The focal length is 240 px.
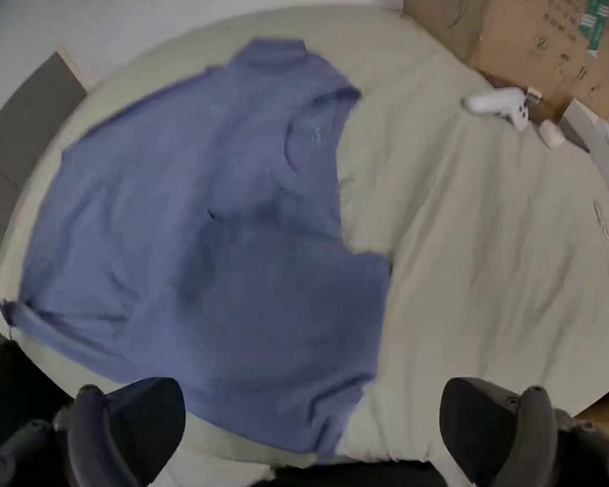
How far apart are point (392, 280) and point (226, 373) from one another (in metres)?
0.15

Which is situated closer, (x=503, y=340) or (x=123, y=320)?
(x=503, y=340)

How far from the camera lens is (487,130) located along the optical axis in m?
0.23

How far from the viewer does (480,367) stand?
133 mm

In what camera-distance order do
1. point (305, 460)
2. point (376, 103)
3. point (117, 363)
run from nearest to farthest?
1. point (305, 460)
2. point (117, 363)
3. point (376, 103)

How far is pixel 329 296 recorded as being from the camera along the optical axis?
0.17 metres

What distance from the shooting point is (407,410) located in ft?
0.43

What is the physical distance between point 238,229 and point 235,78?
11.54 inches

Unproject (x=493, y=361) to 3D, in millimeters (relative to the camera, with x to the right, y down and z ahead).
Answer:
(153, 90, 132)

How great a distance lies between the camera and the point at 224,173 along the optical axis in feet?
0.77

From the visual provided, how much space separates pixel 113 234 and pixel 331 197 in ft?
0.79

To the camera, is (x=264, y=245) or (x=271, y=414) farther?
(x=264, y=245)

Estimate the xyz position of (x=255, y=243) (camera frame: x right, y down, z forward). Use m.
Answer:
(-0.042, -0.001, 0.201)

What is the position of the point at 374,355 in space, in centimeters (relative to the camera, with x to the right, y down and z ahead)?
(5.0, 7.9, 15.0)

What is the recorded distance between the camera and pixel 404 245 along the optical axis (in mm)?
179

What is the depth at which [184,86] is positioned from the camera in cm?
35.0

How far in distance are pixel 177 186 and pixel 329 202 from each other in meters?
0.17

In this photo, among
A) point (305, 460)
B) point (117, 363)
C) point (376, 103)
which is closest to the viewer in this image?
point (305, 460)

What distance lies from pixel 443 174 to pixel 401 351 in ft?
0.57

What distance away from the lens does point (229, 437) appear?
0.14 metres

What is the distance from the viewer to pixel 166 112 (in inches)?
12.53

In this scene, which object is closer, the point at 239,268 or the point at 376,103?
the point at 239,268

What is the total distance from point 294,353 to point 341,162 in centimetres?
17.7
